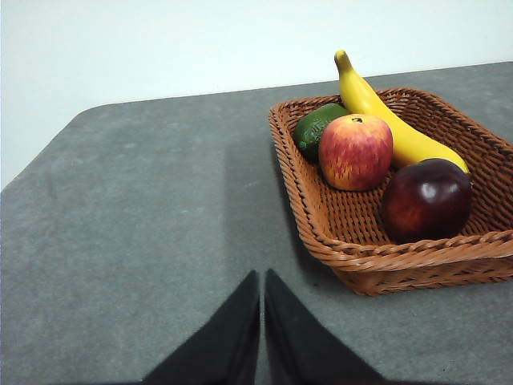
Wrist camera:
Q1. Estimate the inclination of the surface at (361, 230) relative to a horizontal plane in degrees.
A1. 1

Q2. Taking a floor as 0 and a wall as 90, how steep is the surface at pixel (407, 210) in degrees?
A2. 77

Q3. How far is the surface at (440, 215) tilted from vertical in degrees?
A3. 13

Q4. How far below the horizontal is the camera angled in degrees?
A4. 32

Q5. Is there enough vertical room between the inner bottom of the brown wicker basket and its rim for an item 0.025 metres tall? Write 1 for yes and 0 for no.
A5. 1

